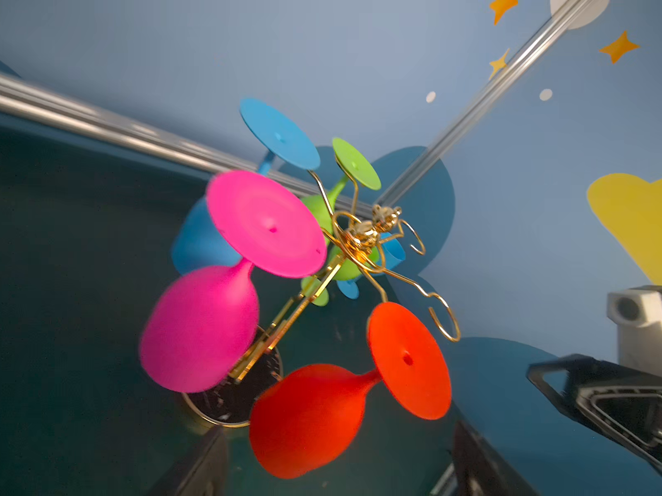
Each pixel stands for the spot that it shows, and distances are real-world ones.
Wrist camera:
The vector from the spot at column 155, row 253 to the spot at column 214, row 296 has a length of 12.6 inches.
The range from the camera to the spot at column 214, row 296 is 7.6 inches.
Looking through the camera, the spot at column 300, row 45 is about 20.0 inches away.
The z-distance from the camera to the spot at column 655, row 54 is 23.0 inches.
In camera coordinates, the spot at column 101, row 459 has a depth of 10.8 inches.
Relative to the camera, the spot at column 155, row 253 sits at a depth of 17.6 inches.
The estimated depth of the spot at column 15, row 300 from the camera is 12.3 inches.
